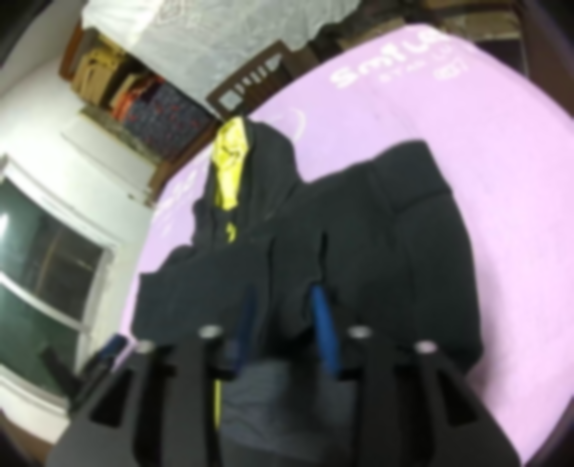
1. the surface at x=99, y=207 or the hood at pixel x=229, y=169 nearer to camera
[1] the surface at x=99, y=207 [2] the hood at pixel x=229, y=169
[2]
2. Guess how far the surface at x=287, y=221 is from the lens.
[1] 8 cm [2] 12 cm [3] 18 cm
[3]
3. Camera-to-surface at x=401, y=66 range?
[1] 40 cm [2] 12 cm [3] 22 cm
[3]
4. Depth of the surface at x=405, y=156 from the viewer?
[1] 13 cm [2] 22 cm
[1]
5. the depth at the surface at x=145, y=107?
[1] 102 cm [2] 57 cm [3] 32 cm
[1]
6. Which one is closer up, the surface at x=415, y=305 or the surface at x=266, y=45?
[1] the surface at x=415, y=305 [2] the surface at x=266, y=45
[1]
